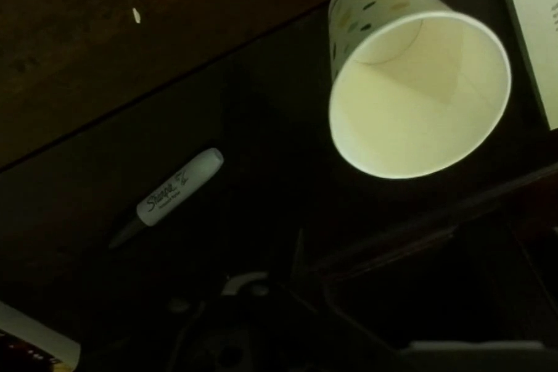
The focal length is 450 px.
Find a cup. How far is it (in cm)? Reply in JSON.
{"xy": [419, 59], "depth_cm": 28.3}
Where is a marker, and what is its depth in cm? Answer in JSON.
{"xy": [200, 169], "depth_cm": 34.3}
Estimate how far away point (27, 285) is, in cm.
42.9
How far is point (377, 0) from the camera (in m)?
0.220
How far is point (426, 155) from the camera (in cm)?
24.3
